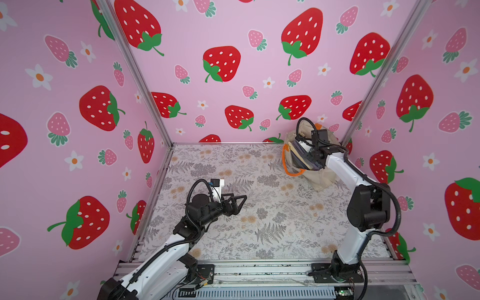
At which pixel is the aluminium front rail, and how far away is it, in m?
(381, 280), 0.745 m
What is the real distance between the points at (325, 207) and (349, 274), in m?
0.323
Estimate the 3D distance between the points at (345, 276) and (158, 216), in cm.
86.8
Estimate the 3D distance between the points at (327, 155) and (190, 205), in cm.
50.7
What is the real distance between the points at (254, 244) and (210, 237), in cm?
20.8
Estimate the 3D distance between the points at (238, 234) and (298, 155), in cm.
49.9
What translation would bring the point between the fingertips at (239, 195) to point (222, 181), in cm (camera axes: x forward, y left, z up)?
-5.9, 6.5, 6.5
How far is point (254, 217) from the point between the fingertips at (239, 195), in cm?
21.0
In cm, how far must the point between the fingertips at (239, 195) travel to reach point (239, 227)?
21.0
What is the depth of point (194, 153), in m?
1.193
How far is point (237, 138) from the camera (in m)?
1.245
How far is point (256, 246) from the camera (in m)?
0.830
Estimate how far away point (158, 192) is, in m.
1.024
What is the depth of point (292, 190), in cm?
101.4
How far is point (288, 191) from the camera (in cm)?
101.0
